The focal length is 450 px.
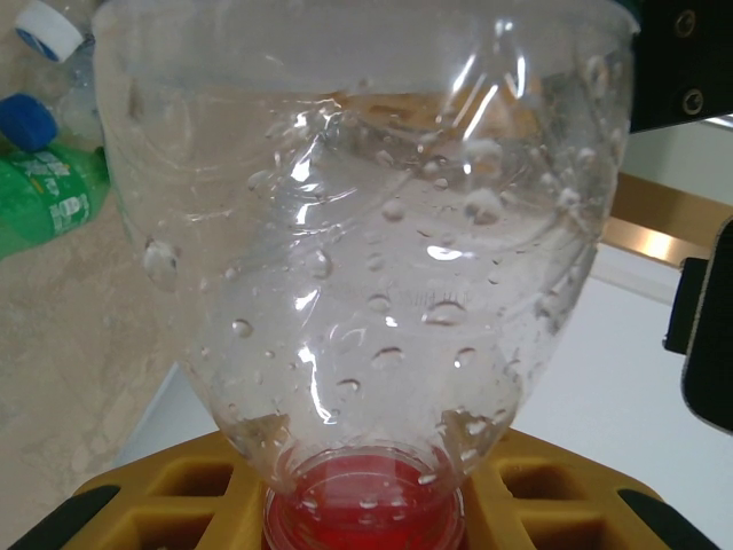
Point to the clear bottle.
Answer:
(378,253)

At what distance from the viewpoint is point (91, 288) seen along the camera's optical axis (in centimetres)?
42.7

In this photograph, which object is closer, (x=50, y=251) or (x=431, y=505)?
(x=431, y=505)

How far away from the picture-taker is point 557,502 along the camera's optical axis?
0.060 metres

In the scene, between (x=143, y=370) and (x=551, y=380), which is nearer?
(x=143, y=370)

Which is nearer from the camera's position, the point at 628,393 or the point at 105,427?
the point at 105,427

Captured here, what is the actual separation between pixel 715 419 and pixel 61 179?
35.3cm

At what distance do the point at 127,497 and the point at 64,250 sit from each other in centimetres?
39.6

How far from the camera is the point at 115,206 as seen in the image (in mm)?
416

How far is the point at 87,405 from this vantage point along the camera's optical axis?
48.2 centimetres

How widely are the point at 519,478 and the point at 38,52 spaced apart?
0.385 m

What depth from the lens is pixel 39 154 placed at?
0.966 ft

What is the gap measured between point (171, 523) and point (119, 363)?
1.692 ft

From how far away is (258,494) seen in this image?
0.065m

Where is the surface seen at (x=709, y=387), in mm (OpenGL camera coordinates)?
(72, -24, -93)

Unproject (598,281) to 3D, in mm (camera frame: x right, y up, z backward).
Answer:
(368, -14, -704)

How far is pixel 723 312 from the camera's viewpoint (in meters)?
0.094

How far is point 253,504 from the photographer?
6.3cm
